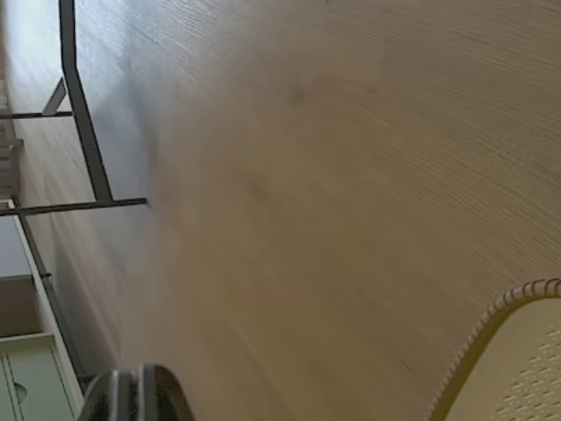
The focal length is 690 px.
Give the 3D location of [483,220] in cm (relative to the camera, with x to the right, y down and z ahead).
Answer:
(18.7, 1.3, 71.5)

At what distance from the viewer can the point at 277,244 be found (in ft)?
3.719

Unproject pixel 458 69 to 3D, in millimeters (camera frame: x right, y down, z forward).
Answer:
(169, -136, 748)

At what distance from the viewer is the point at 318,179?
3.308 feet

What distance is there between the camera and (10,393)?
1.678 meters

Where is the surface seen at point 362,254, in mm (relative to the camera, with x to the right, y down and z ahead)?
(99, 58, 911)

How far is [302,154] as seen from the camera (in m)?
1.055

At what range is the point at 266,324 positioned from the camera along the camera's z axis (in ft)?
3.881

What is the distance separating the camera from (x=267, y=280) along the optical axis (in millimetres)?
1167

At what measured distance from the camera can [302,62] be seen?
1.038m

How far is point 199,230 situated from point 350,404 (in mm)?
634

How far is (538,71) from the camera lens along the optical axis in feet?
2.152

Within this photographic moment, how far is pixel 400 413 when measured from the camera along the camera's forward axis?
844 mm
